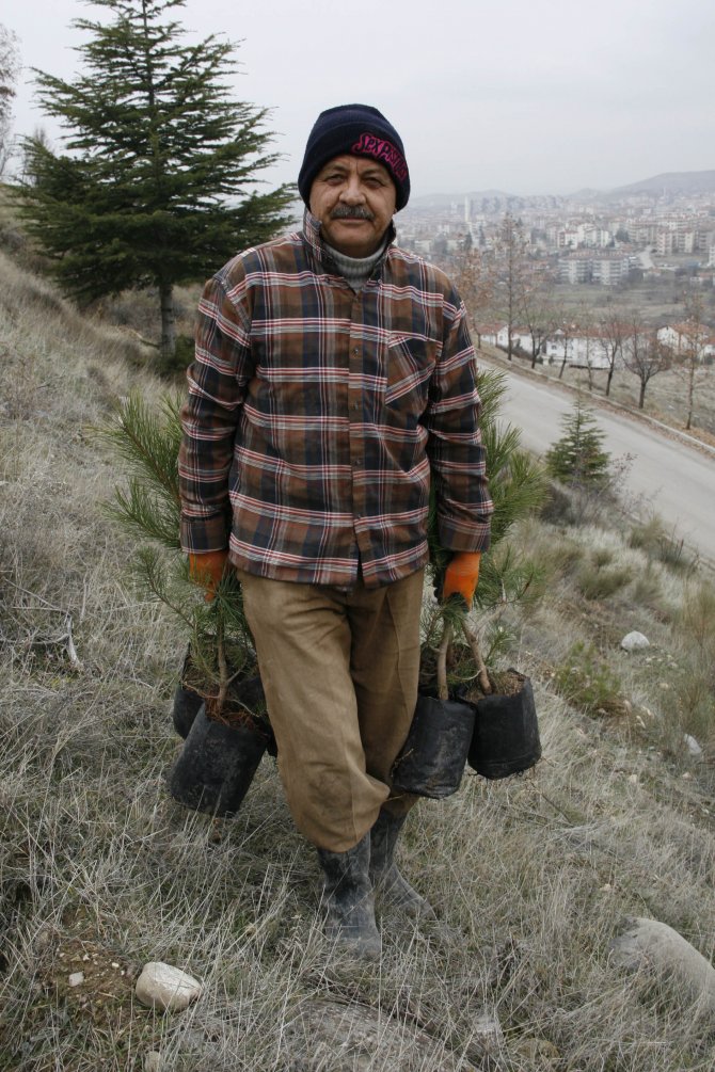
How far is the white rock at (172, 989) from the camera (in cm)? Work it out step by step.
Endpoints: (134, 988), (201, 988)
True span ≈ 14.9 cm
Span in pixels = 201 - 134 = 67 px
Focal length ≈ 820 px
Depth = focal length * true span / span in pixels = 820 * 14.9 / 67 = 182.4 cm
